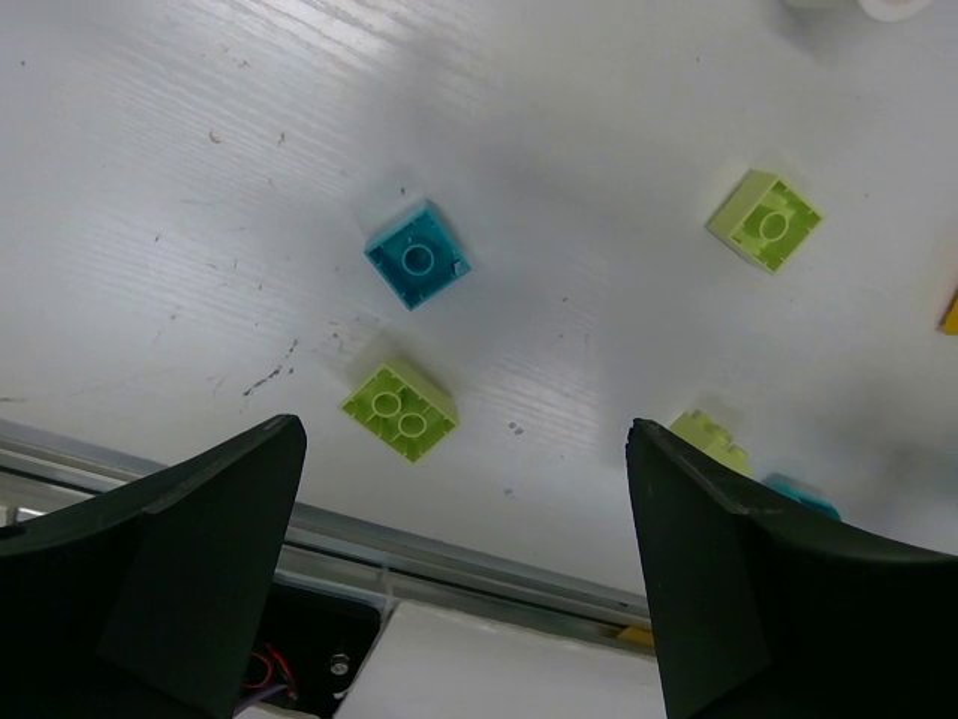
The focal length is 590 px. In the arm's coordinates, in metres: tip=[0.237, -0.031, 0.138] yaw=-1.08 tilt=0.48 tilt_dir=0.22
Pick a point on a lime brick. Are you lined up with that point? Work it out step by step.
Lime brick: pixel (400, 408)
Spot straight below the gripper: (430, 299)
Gap right in the image: about -0.015 m
Gap up in the image: about -0.052 m
Image right, in the arm's axes = (cos(yaw), sin(yaw)) = (cos(-1.08), sin(-1.08)) = (0.471, -0.882)
Image up, in the arm's axes = (-sin(yaw), cos(yaw)) = (0.882, 0.471)
Move = gap right * image right + gap up * image up = -0.015 * (0.471, -0.882) + (-0.052) * (0.882, 0.471) = (-0.053, -0.011) m
Target = tip + move = (0.237, -0.031) + (-0.053, -0.011) = (0.184, -0.042) m
Distance to move = sqrt((-0.053)^2 + (-0.011)^2) = 0.054 m
Lined up (within 0.02 m)? 0.054 >= 0.02, so no
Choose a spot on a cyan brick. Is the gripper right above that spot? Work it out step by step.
Cyan brick: pixel (418, 255)
Spot straight below the gripper: (430, 299)
Gap right in the image: about -0.004 m
Gap up in the image: about 0.018 m
Image right, in the arm's axes = (cos(yaw), sin(yaw)) = (cos(-1.08), sin(-1.08)) = (0.471, -0.882)
Image up, in the arm's axes = (-sin(yaw), cos(yaw)) = (0.882, 0.471)
Move = gap right * image right + gap up * image up = -0.004 * (0.471, -0.882) + 0.018 * (0.882, 0.471) = (0.014, 0.012) m
Target = tip + move = (0.237, -0.031) + (0.014, 0.012) = (0.251, -0.019) m
Distance to move = sqrt(0.014^2 + 0.012^2) = 0.018 m
Lined up (within 0.02 m)? 0.018 < 0.02, so yes
